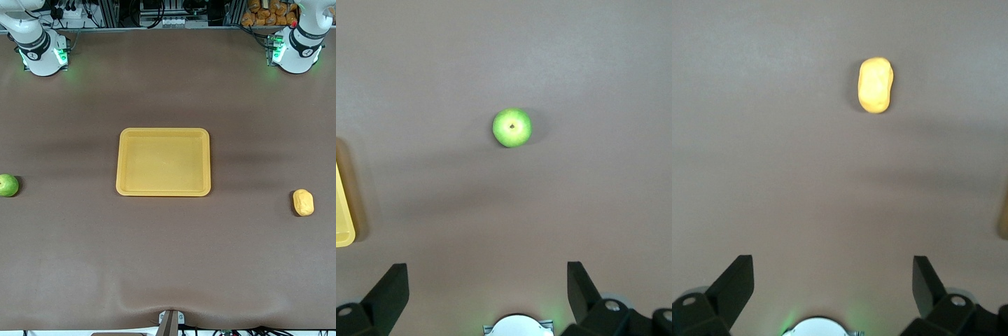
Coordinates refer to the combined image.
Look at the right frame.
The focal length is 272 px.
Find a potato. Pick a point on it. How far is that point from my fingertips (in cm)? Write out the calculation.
Where the fingertips would meet: at (833, 273), depth ≈ 16.4 cm
Potato: at (874, 84), depth ≈ 43.9 cm
Forward = object depth - fingertip depth = 43.9 - 16.4 = 27.5 cm
Right of the fingertips ≈ 4.9 cm
Down from the fingertips ≈ -20.2 cm
Straight-line distance = √(forward² + right² + down²) = √(27.5² + 4.9² + (-20.2)²) = 34.5 cm
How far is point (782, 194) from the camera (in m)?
0.56
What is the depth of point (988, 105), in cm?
50.0
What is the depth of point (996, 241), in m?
0.58
